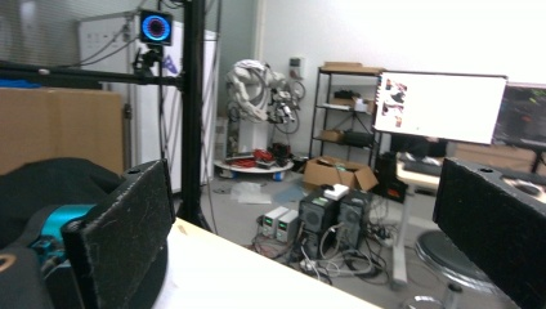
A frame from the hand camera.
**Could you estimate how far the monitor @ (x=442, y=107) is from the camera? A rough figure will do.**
~1.5 m.

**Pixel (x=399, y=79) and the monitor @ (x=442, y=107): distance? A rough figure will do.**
~0.3 m.

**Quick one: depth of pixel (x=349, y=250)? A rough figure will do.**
~1.8 m.

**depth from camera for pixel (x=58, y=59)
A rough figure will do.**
~2.2 m.

